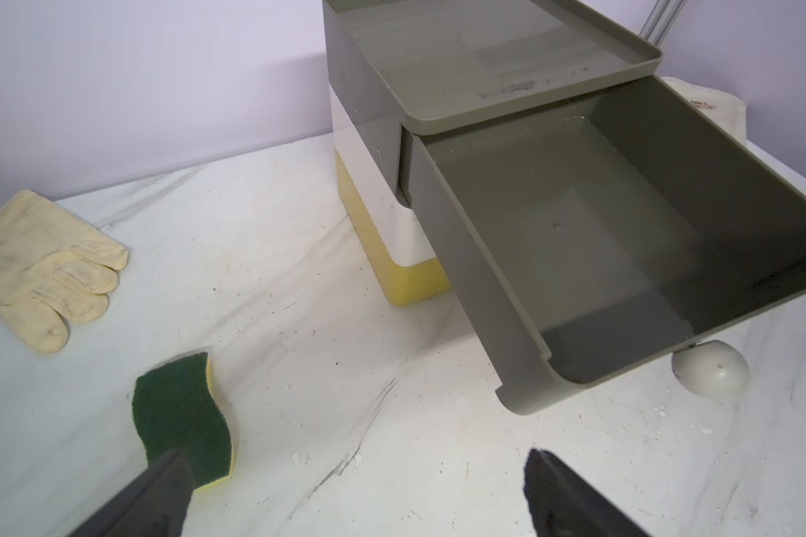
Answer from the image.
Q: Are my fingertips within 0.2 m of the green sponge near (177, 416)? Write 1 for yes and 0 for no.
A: 0
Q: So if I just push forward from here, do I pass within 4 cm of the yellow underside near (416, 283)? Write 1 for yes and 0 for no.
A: 0
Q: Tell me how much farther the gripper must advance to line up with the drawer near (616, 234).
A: Still 17.2 cm.
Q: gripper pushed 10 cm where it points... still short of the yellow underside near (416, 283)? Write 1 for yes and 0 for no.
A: 1
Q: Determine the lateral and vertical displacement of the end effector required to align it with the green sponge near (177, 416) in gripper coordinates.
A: It's 16.3 cm left and 15.6 cm down.
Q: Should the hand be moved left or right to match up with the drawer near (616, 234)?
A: Hmm, right.
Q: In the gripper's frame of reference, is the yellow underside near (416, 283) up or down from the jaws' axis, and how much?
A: Move 7.8 cm down.
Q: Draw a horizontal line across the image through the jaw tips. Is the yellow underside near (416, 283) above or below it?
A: The yellow underside near (416, 283) appears above the jaw tips in the image.
